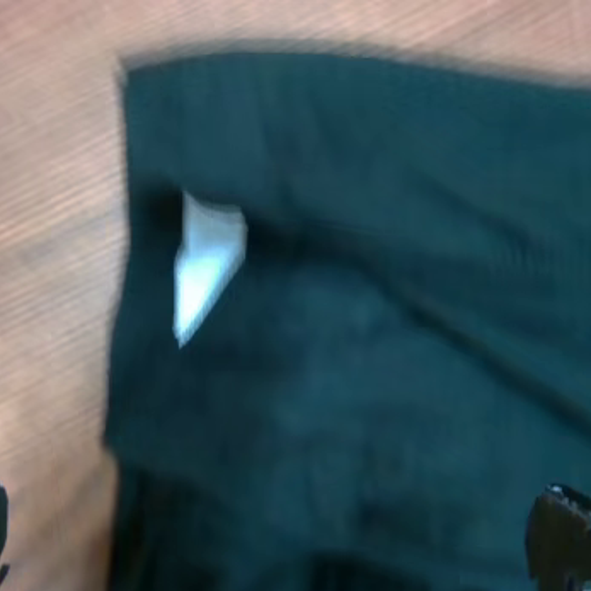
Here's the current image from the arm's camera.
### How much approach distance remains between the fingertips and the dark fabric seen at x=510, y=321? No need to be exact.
0.14 m

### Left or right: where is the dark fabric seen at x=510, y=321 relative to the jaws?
right

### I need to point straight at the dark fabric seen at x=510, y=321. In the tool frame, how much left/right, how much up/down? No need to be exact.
right: 0.10 m and down: 0.04 m

